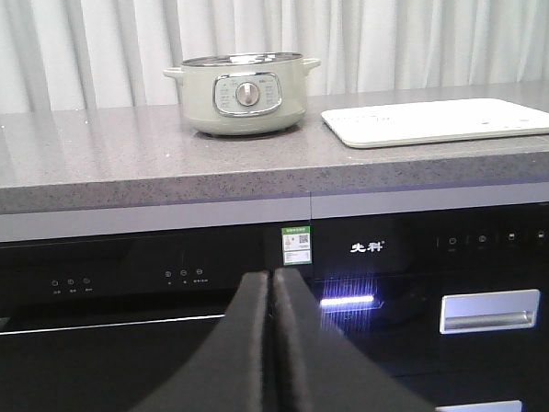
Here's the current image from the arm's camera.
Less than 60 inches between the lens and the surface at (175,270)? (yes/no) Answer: yes
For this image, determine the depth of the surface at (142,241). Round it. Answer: approx. 69 centimeters
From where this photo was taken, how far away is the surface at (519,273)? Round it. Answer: approx. 74 centimeters
